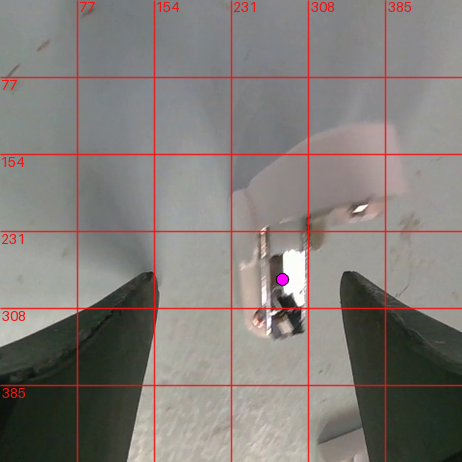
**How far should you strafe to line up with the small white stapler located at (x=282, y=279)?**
Estimate: 1.2cm to the right.

